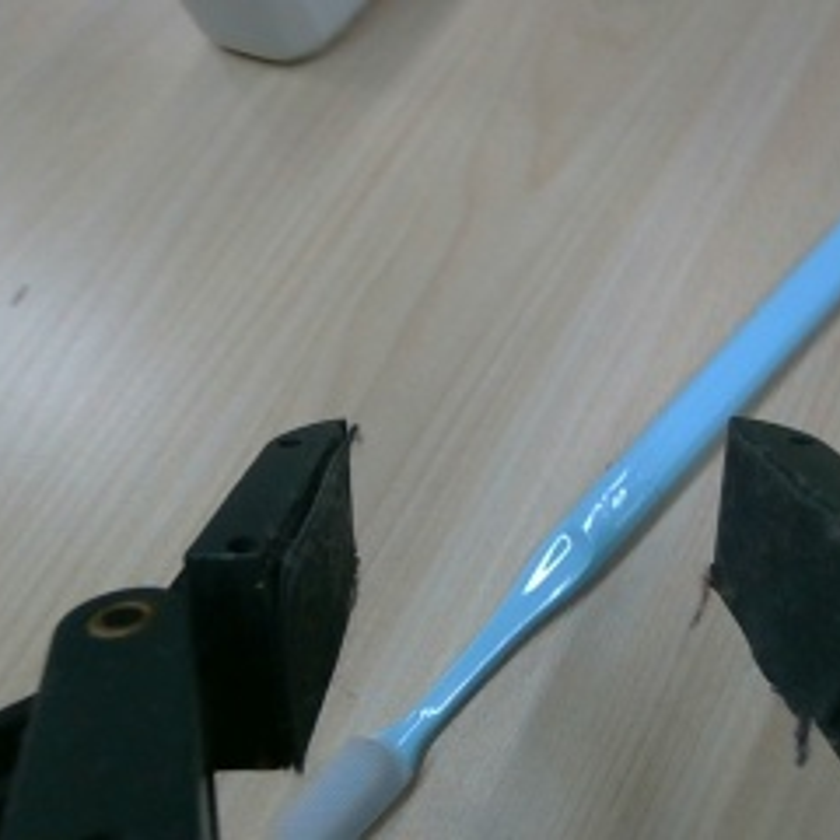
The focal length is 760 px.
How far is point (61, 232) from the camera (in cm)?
26.3
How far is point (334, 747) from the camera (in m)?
0.16
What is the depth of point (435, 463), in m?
0.18
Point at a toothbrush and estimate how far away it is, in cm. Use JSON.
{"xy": [351, 792], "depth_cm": 15.6}
